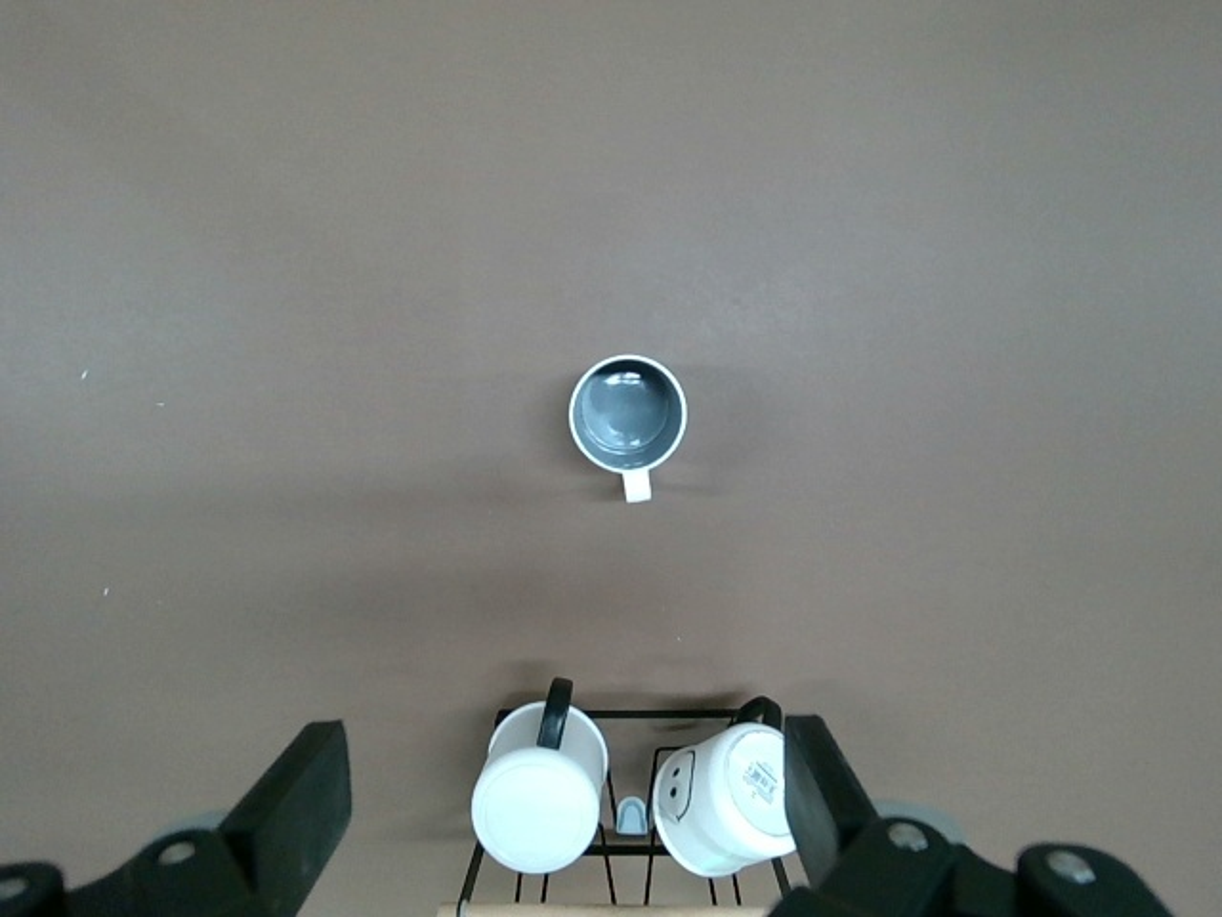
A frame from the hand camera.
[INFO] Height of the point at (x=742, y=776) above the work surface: 15.4 cm.
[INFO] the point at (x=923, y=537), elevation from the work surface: 0.0 cm.
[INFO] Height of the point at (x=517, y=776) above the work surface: 14.9 cm.
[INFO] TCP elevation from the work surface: 45.3 cm.
